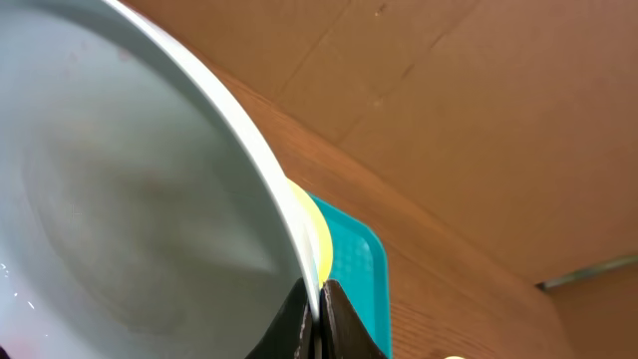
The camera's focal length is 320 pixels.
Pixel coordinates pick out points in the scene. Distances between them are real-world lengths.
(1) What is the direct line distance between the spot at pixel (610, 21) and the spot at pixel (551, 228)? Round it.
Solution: 43 centimeters
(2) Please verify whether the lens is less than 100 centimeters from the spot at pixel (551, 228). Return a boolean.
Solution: true
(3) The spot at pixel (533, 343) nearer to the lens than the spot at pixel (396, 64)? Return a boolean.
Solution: false
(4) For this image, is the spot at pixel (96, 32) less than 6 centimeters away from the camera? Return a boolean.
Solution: false
